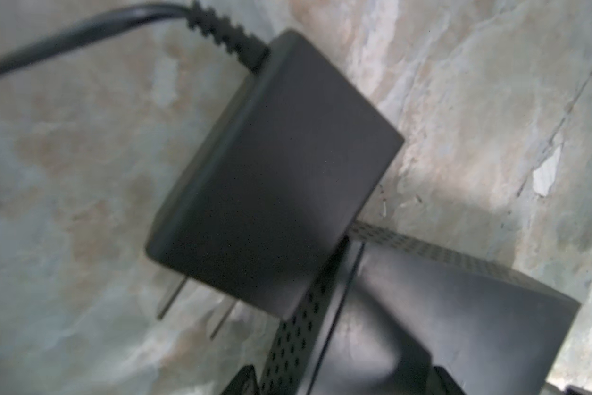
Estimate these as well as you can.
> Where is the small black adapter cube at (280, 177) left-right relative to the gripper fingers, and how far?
Left 0.011 meters.
